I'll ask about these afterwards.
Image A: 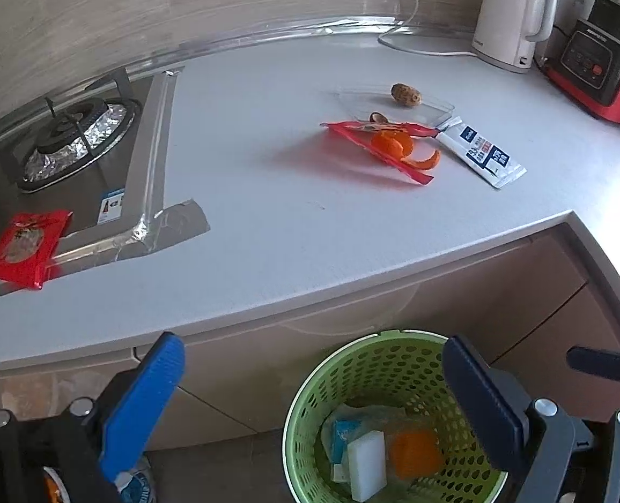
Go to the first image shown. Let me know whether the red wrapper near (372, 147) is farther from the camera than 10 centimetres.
yes
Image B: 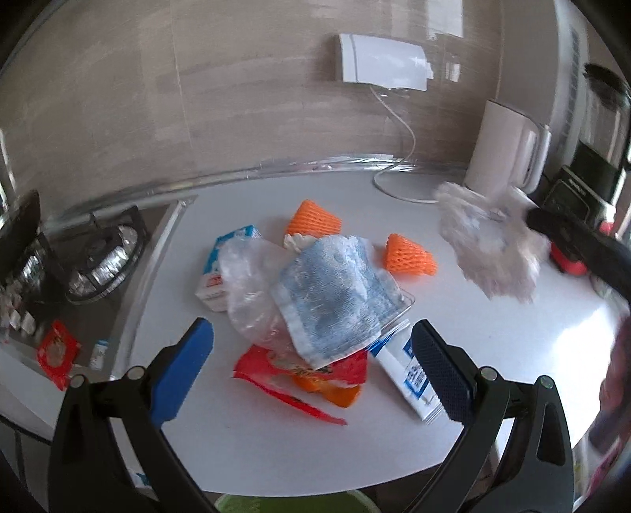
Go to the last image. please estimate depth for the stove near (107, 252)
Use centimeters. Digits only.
31.8
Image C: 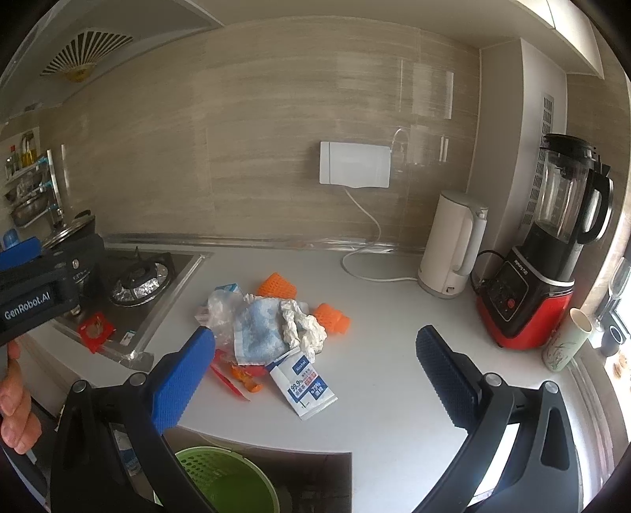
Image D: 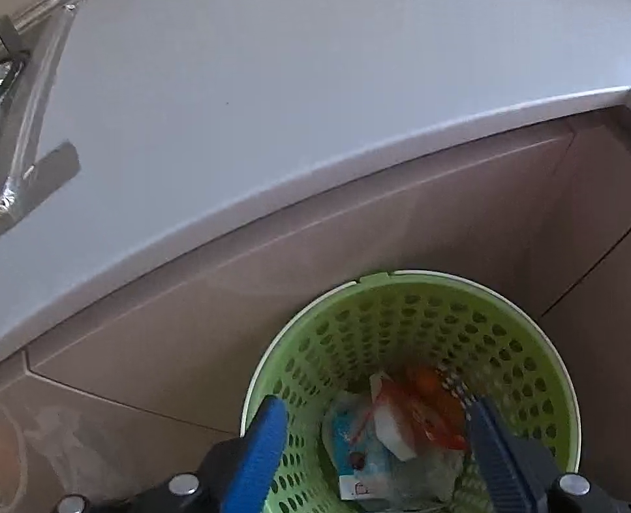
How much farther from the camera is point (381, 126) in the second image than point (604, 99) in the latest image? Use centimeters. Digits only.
27.5
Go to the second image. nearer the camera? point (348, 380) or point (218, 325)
point (348, 380)
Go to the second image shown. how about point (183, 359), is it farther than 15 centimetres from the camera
no
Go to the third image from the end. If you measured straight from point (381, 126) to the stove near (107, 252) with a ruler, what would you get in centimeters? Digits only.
63.0
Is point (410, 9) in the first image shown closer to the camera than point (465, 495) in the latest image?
no
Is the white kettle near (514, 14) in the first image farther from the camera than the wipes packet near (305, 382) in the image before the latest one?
yes
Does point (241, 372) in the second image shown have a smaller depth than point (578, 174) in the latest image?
yes
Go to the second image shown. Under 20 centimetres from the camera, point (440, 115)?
no
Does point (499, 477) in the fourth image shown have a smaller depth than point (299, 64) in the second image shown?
yes
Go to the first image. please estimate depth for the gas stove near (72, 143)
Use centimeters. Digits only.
33.8
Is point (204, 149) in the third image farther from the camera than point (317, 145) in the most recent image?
yes
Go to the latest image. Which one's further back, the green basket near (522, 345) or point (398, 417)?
point (398, 417)
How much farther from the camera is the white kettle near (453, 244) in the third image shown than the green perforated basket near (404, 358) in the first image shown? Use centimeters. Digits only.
8.5
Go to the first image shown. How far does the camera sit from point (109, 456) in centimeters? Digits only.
5.8
